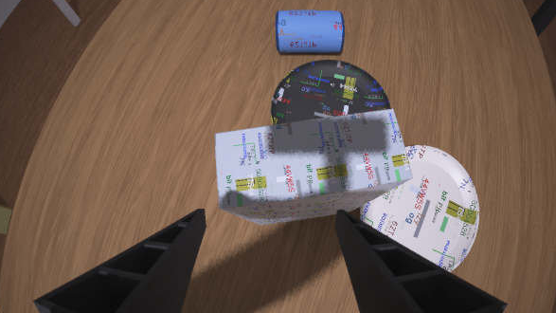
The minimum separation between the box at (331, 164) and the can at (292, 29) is 201 mm.
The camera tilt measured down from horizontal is 72°.
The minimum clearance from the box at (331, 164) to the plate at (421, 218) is 11 mm.
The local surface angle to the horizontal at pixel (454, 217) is 0°.
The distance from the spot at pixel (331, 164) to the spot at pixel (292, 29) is 296 mm.
